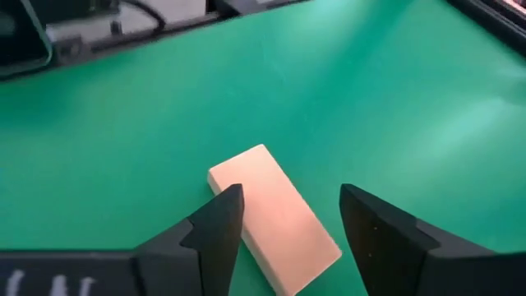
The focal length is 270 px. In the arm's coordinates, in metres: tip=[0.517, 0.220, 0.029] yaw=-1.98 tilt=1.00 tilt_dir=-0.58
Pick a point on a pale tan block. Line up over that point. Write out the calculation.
Pale tan block: pixel (275, 220)
Going straight down, the gripper lands at: (283, 202)
Gap right in the image: about -0.004 m
Gap up in the image: about -0.008 m
Image right, in the arm's axes = (cos(yaw), sin(yaw)) = (cos(-1.98), sin(-1.98)) = (-0.398, -0.917)
Image up, in the arm's axes = (-sin(yaw), cos(yaw)) = (0.917, -0.398)
Move = gap right * image right + gap up * image up = -0.004 * (-0.398, -0.917) + (-0.008) * (0.917, -0.398) = (-0.006, 0.007) m
Goal = tip + move = (0.517, 0.220) + (-0.006, 0.007) = (0.511, 0.227) m
Distance to move = sqrt((-0.006)^2 + 0.007^2) = 0.009 m
Lined up before moving (within 0.02 m)? 0.009 < 0.02, so yes
